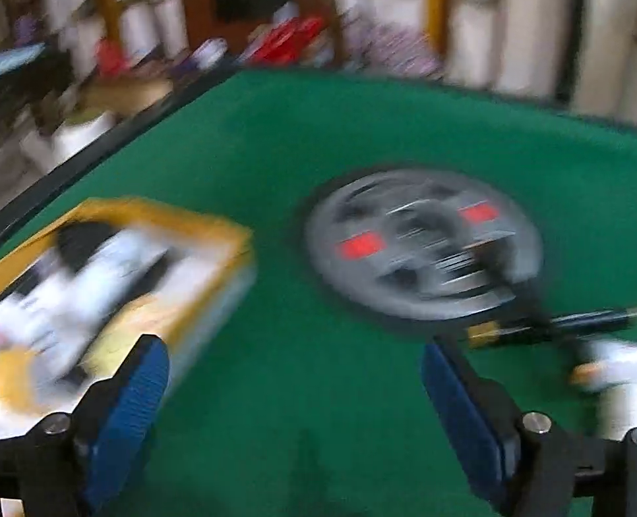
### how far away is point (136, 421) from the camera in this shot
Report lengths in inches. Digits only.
3.3

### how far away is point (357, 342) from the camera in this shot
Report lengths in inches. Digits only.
10.1

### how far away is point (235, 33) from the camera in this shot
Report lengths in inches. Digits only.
87.0

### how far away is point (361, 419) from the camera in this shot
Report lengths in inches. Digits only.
8.4

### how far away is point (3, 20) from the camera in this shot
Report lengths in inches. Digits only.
81.7

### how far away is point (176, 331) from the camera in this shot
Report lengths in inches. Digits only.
8.5

